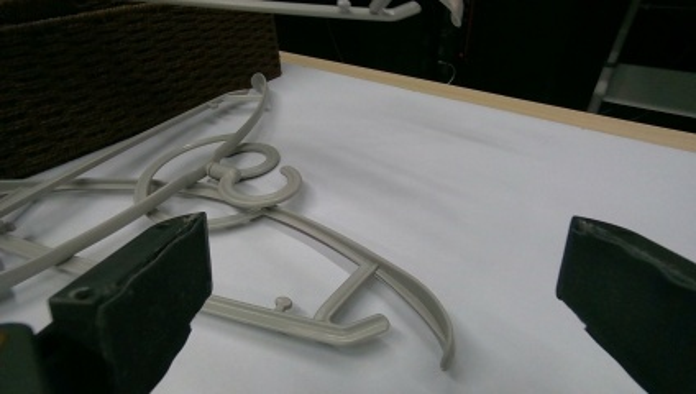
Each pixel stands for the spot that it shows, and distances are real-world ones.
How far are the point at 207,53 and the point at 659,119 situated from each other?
1.690 m

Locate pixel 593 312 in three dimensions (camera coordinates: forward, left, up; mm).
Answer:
(74, -52, -24)

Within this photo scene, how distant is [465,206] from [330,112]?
0.713 ft

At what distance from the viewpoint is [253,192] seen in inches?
12.10

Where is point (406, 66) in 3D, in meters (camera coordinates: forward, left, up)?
(1.483, -0.245, 0.542)

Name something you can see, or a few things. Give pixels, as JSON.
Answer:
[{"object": "flat-lying hanger", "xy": [279, 316]}]

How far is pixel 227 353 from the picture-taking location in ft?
0.630

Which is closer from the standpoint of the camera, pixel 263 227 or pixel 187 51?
pixel 263 227

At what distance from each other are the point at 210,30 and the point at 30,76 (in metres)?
0.188

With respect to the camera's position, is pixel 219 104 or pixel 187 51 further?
pixel 219 104

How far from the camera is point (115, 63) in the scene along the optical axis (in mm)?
363

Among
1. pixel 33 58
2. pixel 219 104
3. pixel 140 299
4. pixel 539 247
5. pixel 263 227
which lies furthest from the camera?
pixel 219 104

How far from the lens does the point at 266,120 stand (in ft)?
1.380

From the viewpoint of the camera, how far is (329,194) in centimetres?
30.0

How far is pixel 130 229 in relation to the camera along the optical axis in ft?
0.911

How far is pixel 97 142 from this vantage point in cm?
37.6

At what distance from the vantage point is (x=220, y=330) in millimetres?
204

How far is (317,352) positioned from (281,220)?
4.35 inches
